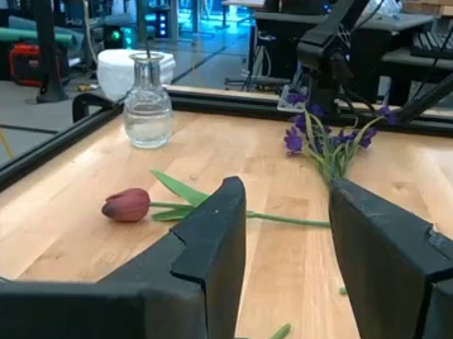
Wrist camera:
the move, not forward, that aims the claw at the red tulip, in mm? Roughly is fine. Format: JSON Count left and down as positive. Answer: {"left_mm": 137, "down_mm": 155}
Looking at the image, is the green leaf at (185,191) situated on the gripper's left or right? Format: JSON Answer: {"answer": "left"}
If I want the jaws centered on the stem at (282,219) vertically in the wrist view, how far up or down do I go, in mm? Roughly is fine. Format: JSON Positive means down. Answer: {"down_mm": 177}
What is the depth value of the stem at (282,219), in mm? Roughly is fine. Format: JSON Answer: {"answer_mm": 432}
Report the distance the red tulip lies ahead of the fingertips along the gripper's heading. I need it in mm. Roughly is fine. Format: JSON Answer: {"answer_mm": 262}
